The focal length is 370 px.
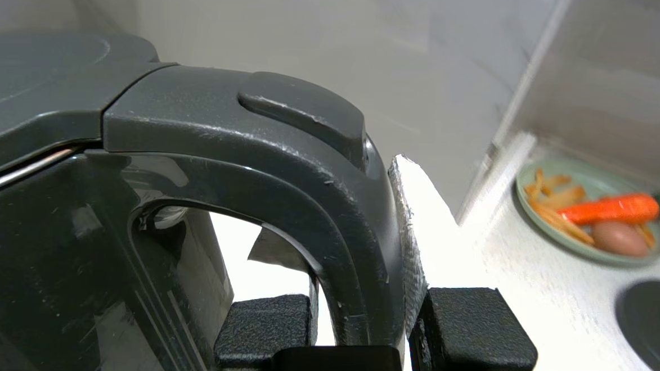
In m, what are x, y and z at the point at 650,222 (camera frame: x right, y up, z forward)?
(0.443, -0.052, 0.510)

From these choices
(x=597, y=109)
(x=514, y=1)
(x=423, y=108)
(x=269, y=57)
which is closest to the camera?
(x=514, y=1)

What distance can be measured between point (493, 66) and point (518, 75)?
0.62 inches

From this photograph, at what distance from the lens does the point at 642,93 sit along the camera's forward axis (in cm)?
51.5

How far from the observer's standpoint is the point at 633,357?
0.379 m

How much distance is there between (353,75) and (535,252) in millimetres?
354

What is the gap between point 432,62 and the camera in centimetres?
25.2

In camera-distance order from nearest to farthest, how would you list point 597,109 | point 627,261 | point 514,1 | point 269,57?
point 514,1
point 269,57
point 627,261
point 597,109

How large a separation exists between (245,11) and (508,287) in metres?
0.414

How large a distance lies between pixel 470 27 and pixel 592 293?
0.381m

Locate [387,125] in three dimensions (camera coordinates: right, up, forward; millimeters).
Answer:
(47, 49, 301)

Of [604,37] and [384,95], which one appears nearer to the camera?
[384,95]

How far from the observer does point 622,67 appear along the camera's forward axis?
1.684 feet

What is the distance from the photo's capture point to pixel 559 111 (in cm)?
58.7

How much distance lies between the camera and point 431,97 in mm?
265

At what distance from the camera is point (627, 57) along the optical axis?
0.504 meters

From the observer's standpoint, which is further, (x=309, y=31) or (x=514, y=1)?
(x=309, y=31)

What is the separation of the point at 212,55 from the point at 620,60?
54.1cm

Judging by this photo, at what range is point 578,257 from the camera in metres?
0.476

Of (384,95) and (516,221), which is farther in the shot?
(516,221)

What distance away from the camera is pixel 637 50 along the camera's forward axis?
496 mm

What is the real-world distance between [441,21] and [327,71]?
4.17 inches

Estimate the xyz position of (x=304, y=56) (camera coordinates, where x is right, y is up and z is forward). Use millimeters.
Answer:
(-22, 112, 319)
